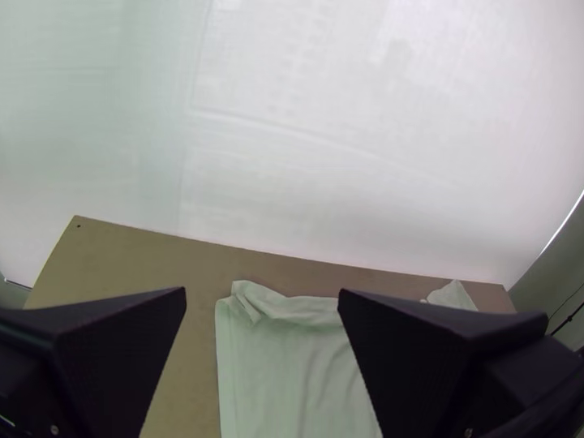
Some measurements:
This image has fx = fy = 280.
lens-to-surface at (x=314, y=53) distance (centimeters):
33
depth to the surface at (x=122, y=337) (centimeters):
6
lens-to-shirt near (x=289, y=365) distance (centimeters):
37
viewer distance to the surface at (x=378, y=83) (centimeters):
37
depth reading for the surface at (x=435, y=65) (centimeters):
35
